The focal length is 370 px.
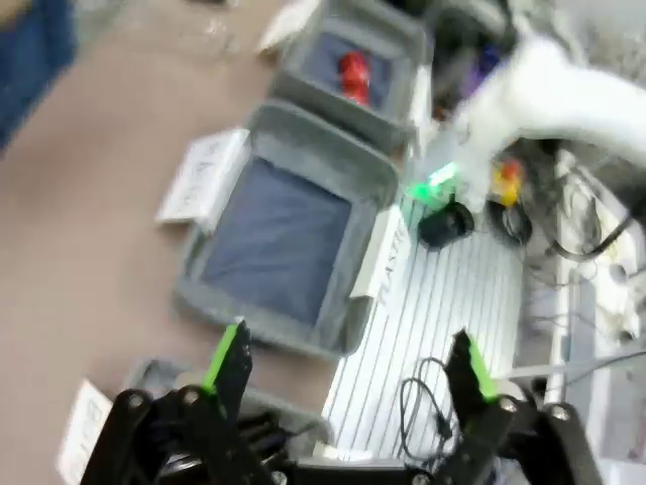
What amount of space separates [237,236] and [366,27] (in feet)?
1.64

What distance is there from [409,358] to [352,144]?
429 mm

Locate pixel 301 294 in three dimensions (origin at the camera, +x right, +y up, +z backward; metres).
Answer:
(-0.029, -0.063, -0.489)

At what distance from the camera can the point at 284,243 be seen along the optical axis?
50.3 centimetres

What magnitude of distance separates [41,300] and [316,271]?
0.38 m

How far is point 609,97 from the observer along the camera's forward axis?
44.1cm

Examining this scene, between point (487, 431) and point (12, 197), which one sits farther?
point (12, 197)

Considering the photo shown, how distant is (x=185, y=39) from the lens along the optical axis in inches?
21.61

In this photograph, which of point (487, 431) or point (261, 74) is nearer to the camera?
point (487, 431)

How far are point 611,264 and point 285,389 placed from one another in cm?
102.2

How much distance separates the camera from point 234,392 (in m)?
0.12

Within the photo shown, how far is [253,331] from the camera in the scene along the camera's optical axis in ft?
1.25

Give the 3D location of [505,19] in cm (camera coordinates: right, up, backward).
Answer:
(92.6, 115.9, -144.4)

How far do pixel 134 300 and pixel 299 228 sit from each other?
245 millimetres

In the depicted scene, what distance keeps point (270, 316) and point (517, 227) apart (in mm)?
748

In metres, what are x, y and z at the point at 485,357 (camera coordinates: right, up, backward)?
(0.370, -0.250, -0.758)

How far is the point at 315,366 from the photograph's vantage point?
0.48 m

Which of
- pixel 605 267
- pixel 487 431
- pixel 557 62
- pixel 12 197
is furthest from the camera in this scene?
pixel 605 267

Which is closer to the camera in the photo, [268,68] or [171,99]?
[171,99]

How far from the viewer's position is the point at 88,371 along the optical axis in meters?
0.36

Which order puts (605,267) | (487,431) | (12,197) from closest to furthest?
(487,431) < (12,197) < (605,267)

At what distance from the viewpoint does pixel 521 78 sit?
51.5 cm

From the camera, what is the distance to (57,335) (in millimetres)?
359
